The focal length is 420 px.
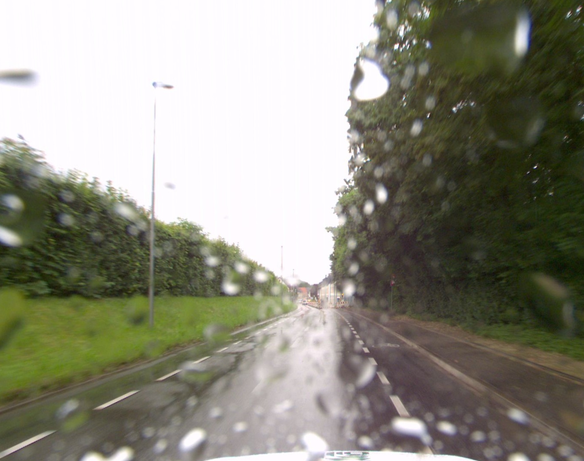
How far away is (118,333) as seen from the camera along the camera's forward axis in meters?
11.4

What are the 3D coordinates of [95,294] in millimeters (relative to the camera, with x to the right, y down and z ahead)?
(-6505, 2214, 14499)

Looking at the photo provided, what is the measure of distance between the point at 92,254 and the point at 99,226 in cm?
98

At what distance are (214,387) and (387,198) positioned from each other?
10.9 m

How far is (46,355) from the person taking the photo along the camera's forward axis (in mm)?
7789

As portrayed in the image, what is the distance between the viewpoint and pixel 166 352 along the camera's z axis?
11573mm

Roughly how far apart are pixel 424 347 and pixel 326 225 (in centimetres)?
2264

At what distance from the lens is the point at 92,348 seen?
9.38 meters

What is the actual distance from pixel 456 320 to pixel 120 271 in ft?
42.9

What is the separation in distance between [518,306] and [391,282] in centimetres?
1734

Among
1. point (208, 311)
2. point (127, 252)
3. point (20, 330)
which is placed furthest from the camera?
point (208, 311)

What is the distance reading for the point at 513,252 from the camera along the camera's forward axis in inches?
370

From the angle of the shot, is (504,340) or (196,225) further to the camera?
(196,225)

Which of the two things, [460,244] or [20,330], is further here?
[460,244]

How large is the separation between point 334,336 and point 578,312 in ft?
28.7

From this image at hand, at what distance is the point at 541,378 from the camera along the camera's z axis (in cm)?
615

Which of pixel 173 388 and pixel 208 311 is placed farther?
pixel 208 311

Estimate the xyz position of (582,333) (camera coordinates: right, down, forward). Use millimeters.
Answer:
(6262, 2166, 8227)

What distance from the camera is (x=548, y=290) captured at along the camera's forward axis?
9.03m

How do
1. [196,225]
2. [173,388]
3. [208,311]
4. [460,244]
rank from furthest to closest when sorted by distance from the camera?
1. [196,225]
2. [208,311]
3. [460,244]
4. [173,388]

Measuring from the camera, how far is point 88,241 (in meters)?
14.5

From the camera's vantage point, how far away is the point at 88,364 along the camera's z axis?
321 inches

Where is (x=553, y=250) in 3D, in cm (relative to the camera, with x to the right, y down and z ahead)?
(544, 41, 823)
